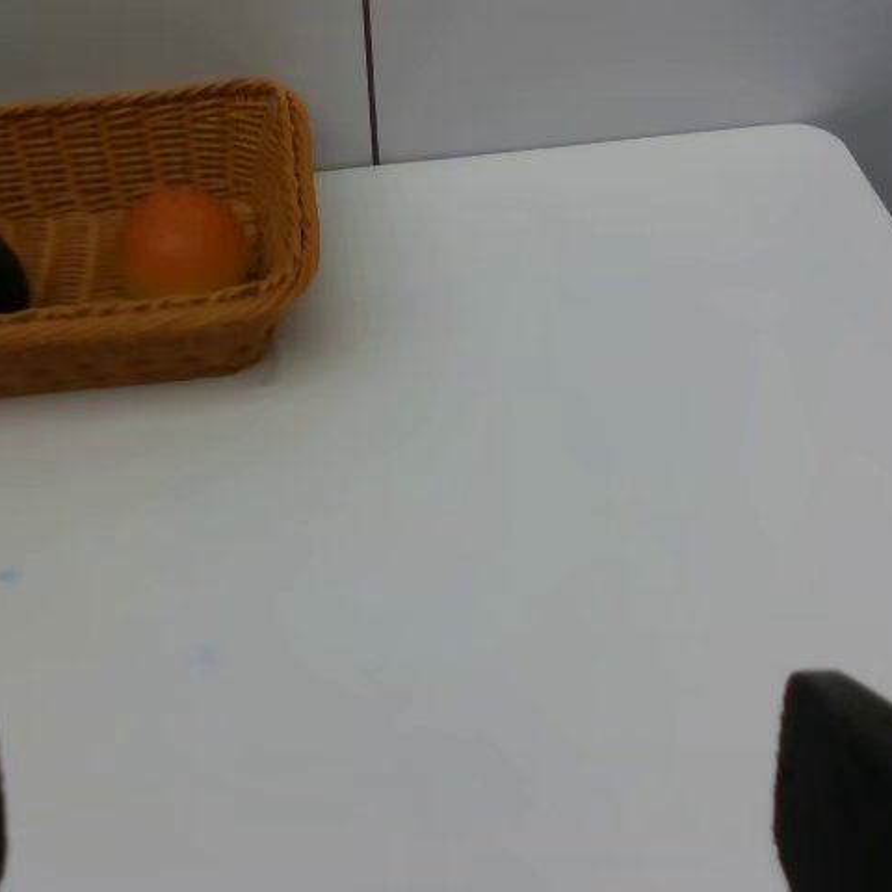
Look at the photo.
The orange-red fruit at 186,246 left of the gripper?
yes

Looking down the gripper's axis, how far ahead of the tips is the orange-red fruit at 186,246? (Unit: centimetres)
44.0 centimetres ahead.

